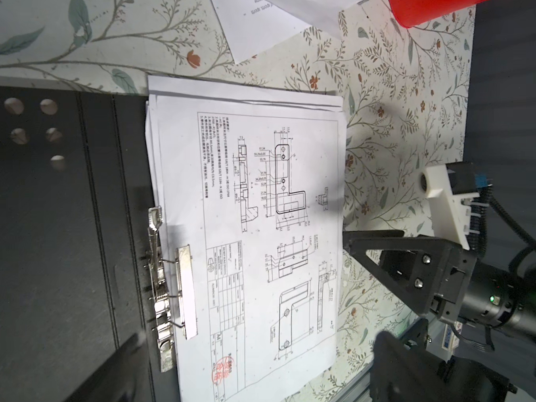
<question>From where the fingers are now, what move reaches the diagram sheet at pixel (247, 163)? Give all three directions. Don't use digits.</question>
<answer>One centimetre left, zero centimetres up and seventeen centimetres forward.</answer>
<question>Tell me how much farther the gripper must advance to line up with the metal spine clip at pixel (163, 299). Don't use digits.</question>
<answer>Nine centimetres.</answer>
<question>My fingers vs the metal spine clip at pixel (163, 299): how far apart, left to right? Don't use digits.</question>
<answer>Seven centimetres left.</answer>
